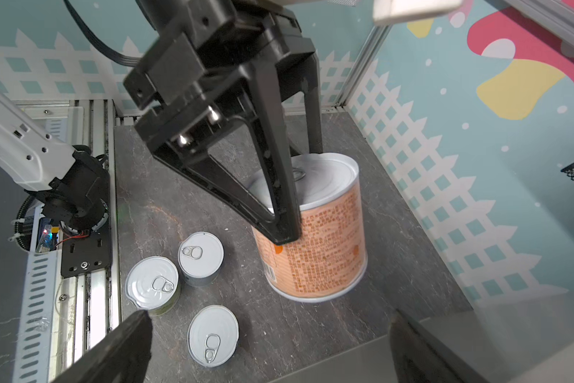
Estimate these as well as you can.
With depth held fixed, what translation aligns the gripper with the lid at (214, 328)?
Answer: 8.0 cm to the left and 25.2 cm down
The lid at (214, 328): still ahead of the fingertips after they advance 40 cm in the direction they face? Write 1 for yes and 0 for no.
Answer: 0
